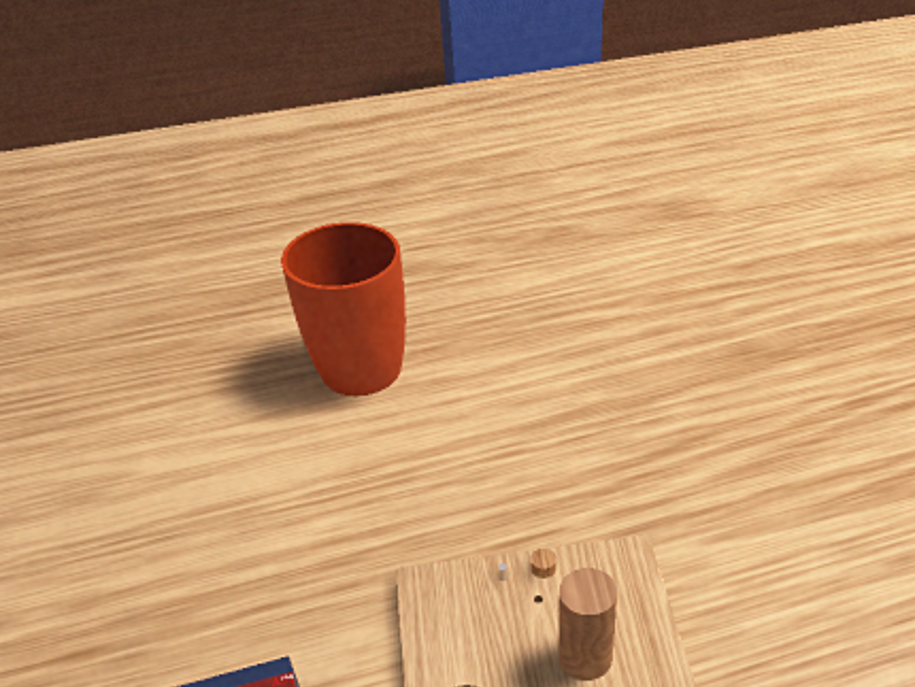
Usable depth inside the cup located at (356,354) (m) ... 0.084
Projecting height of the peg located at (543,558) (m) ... 0.008
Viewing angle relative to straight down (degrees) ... 51
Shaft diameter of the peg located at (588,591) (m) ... 0.026
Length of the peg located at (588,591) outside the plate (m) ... 0.052
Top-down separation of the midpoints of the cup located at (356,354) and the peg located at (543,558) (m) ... 0.204
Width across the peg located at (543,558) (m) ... 0.013
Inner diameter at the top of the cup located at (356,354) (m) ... 0.063
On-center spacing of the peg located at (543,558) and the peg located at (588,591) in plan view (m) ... 0.057
